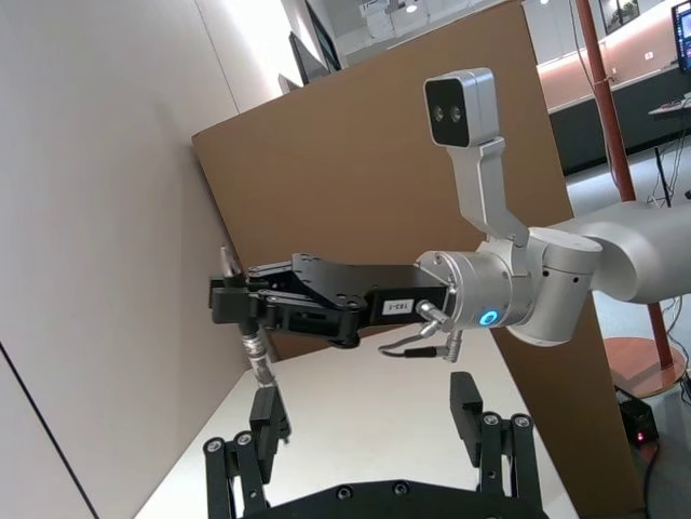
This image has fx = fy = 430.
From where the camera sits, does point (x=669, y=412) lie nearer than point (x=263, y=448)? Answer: No
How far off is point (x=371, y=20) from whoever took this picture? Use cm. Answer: 449 centimeters
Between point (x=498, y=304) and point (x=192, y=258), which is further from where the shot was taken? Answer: Point (x=192, y=258)
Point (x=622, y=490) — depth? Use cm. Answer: 93 centimeters
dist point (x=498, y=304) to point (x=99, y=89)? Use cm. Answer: 73 centimeters
